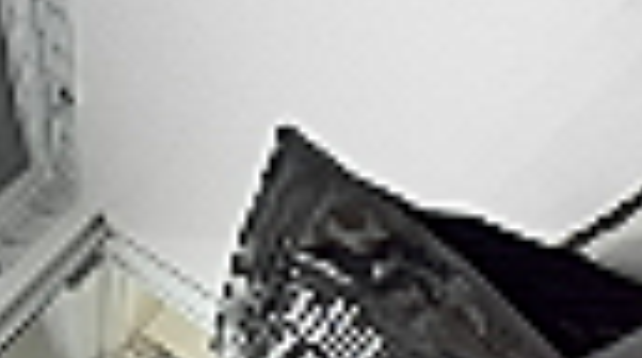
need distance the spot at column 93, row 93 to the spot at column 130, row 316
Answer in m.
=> approx. 1.26 metres
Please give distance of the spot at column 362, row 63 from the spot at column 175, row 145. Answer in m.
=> approx. 0.48 metres
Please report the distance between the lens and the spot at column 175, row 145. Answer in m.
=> approx. 1.17 metres
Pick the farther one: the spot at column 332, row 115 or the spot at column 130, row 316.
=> the spot at column 130, row 316
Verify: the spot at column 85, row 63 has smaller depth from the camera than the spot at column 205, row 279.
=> yes
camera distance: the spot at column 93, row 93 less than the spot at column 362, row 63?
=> no
